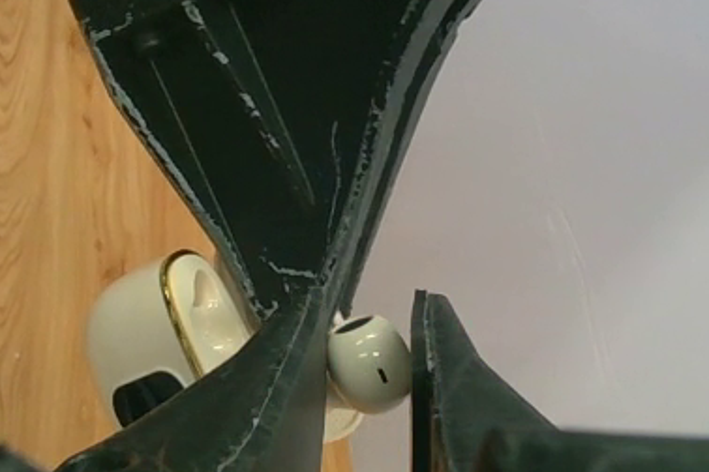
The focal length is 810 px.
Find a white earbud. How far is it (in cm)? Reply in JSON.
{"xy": [366, 353], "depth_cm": 14.2}
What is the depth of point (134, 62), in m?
0.158
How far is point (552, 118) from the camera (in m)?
0.673
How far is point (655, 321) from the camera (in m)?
0.573
